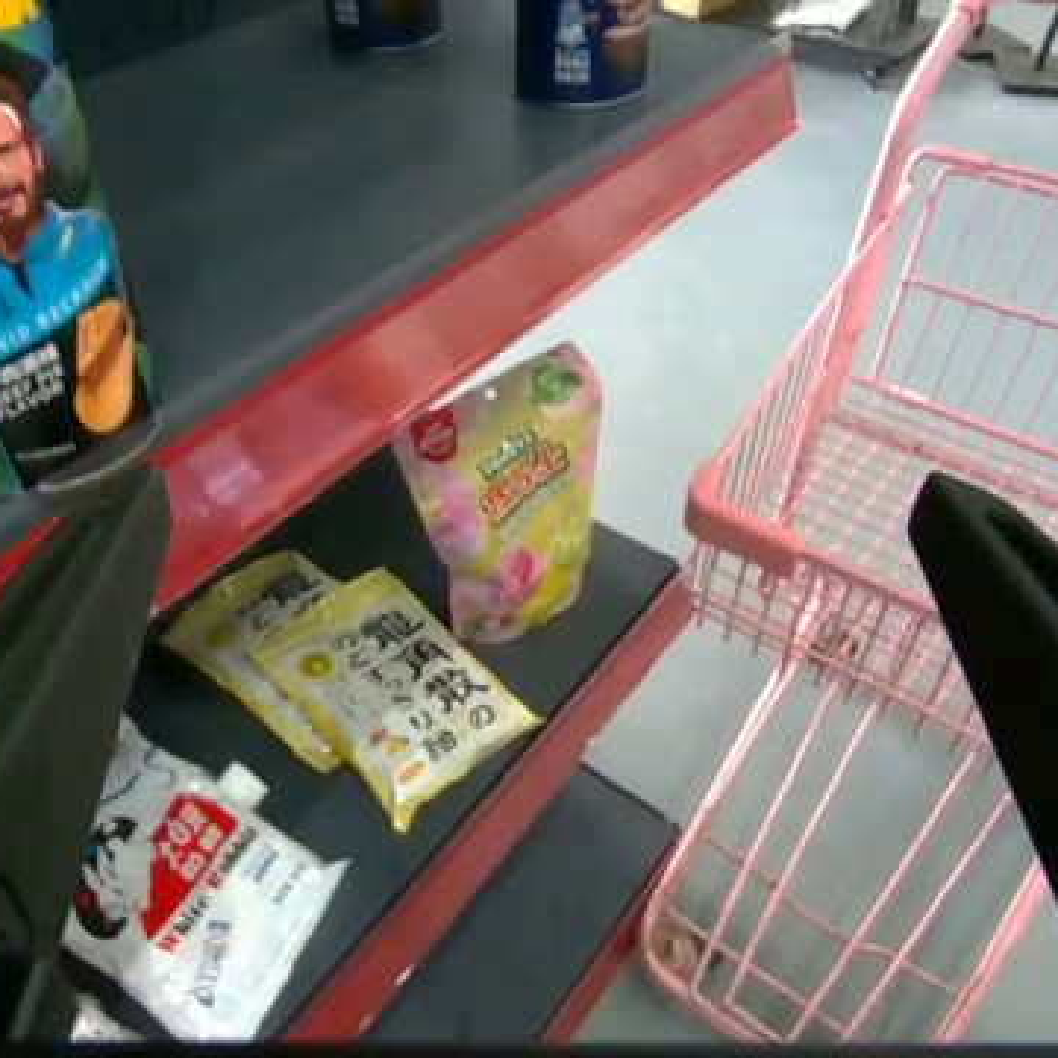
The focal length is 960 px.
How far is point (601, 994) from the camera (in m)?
1.004
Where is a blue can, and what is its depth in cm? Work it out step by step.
Location: (583, 77)
Endpoints: (518, 52), (648, 52)
Span in the image = 648 − 518 = 130 px
Physical span ≈ 6.2 cm
Depth = focal length × physical span / span in the image = 960 × 6.2 / 130 = 45.8 cm
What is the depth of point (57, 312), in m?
0.245
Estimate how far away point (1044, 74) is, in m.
2.830
